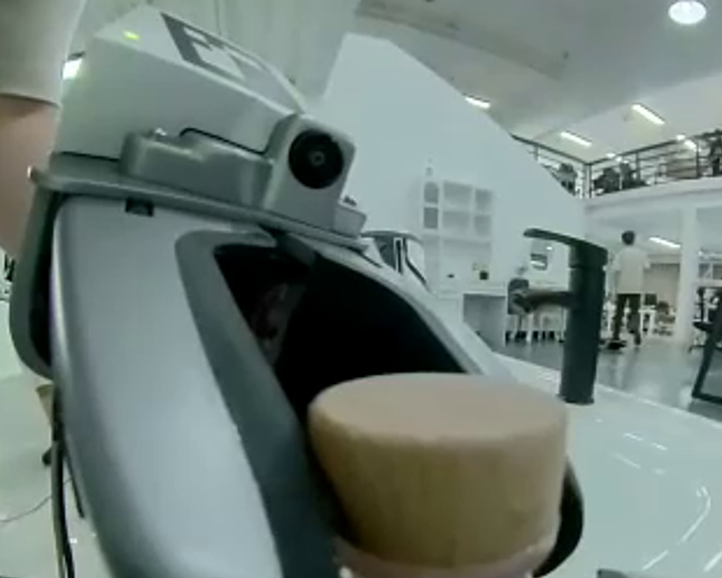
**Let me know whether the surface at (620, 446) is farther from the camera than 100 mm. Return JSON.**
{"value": true}

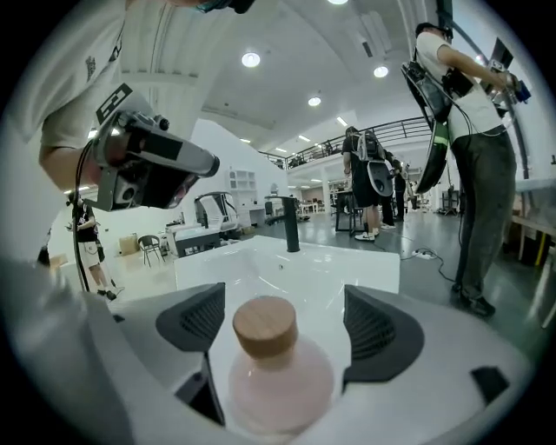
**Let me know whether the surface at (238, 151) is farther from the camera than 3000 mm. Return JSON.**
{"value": true}

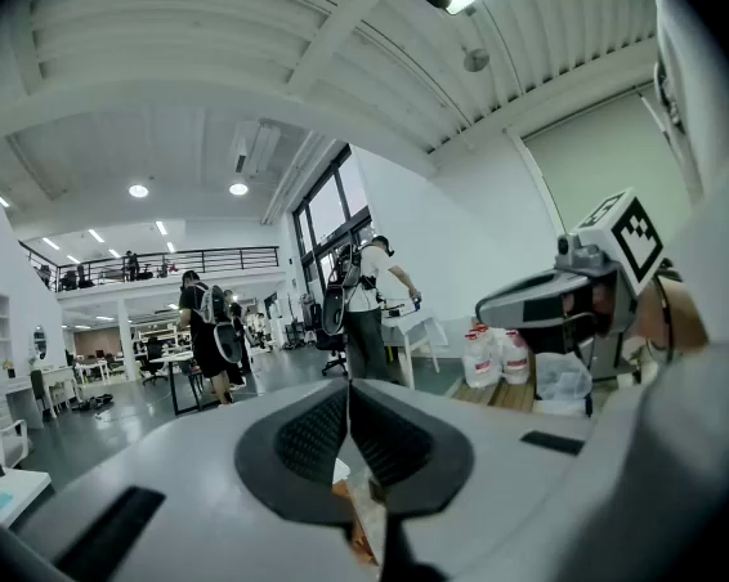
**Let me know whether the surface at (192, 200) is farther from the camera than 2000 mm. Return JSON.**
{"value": true}

